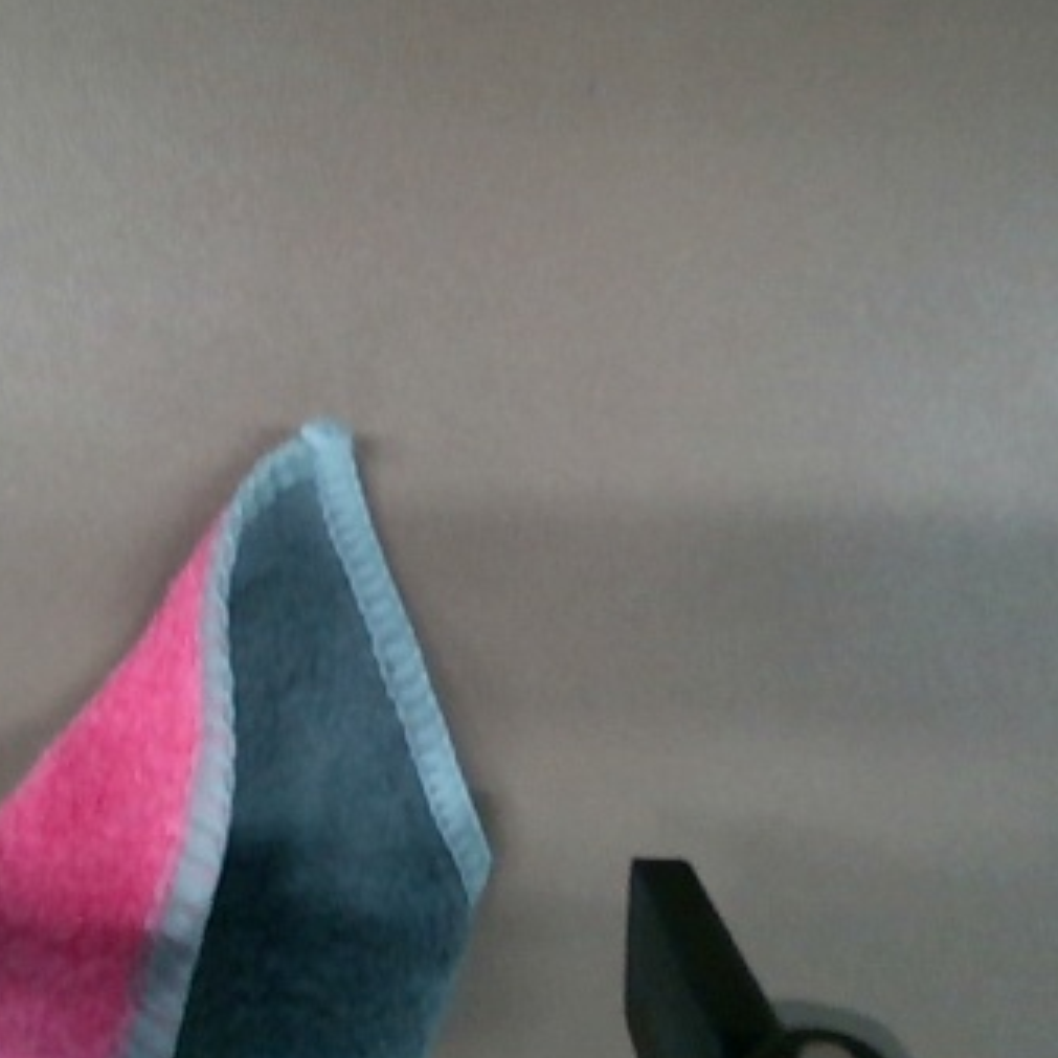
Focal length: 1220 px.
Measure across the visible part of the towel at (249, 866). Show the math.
True size ≈ 6.8 cm
Endpoints: (21, 788), (466, 941)
Apparent size = √((466 − 21)² + (941 − 788)²) = 471 px
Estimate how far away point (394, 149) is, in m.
0.17
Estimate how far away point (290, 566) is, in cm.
17.2
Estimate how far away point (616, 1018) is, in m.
0.18
